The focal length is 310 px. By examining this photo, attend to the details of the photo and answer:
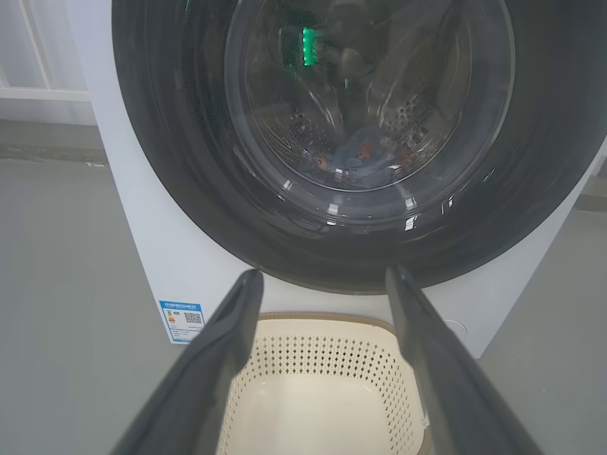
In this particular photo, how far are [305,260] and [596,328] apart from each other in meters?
0.736

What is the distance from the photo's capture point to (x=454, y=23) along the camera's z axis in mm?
290

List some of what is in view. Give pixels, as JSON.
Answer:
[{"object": "light blue clothes", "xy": [365, 158]}]

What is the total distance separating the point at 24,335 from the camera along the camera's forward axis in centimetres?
59.4

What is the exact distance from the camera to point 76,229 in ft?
2.825

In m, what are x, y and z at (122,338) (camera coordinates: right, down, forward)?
(-0.332, 0.205, 0.600)

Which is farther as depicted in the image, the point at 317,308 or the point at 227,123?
the point at 317,308

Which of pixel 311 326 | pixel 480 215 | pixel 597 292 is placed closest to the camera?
pixel 480 215

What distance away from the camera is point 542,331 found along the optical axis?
24.77 inches

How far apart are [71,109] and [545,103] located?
140.1 centimetres

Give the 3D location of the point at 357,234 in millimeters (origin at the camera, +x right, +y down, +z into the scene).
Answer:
(70, 9, 391)

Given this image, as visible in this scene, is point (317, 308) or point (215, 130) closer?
point (215, 130)

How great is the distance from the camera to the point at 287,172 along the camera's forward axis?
398 millimetres

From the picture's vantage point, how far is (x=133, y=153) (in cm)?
37.7

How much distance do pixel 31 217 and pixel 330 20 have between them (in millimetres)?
991

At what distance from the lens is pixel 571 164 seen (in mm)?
288

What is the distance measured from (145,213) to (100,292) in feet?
1.277

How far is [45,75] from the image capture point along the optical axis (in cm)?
103.2
